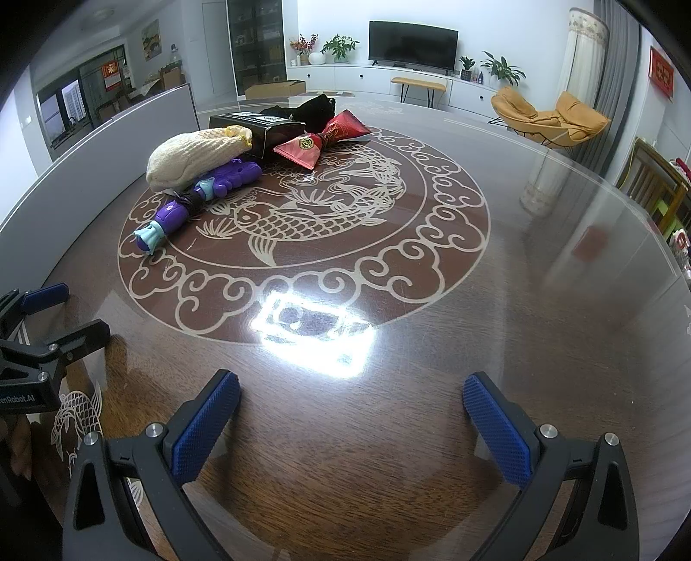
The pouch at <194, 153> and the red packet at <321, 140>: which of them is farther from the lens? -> The red packet
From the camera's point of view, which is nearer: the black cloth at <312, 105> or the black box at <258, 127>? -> The black box
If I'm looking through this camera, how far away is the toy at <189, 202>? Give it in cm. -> Around 17.7 centimeters
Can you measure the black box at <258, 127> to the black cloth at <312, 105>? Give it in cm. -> Around 7.9 centimeters
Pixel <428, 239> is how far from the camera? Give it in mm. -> Around 181 millimeters
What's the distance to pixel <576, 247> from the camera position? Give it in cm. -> Around 18.7 centimeters
